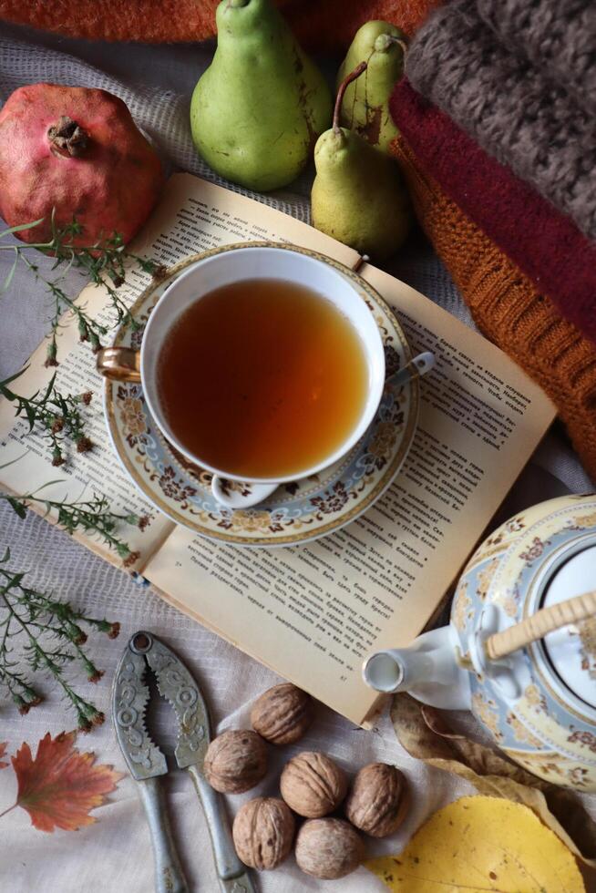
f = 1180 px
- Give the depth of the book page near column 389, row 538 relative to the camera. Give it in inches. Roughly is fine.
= 22
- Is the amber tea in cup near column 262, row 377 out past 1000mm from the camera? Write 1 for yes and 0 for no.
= 0
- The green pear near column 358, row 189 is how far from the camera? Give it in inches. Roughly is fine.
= 22
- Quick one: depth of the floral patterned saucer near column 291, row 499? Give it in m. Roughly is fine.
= 0.54
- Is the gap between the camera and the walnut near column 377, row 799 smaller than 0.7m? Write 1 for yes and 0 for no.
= 1
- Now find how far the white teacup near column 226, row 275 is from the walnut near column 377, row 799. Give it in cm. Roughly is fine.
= 26
